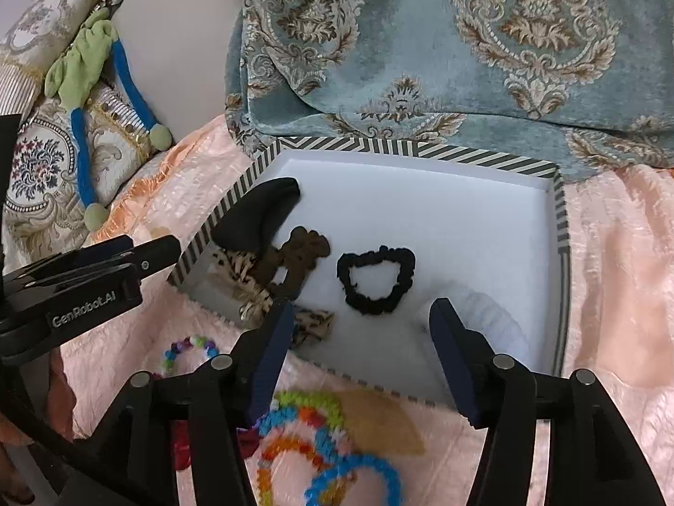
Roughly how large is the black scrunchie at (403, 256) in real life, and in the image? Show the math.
Physical size ≈ 5.6 cm
Edges: (344, 288), (413, 273)
Size in pixels = √((413 - 344)² + (288 - 273)²) = 71 px
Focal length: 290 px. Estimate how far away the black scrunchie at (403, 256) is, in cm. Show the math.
Distance = focal length × physical size / size in pixels = 290 × 5.6 / 71 = 22.9 cm
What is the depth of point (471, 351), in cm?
8.0
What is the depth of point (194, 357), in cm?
21.8
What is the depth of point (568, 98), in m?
0.26
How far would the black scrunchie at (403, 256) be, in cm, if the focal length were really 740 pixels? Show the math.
Distance = focal length × physical size / size in pixels = 740 × 5.6 / 71 = 58.4 cm
